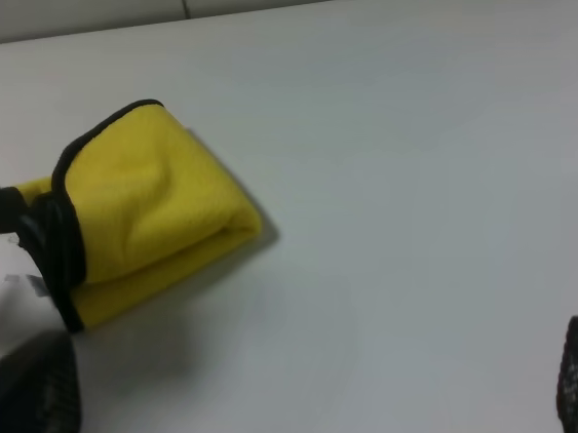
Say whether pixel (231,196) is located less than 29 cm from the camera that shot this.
no

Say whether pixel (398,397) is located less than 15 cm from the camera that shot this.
no

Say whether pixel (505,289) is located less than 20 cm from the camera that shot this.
no

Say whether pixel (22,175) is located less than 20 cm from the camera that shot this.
no

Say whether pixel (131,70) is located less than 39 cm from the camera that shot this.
no

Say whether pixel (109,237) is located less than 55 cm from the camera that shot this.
yes

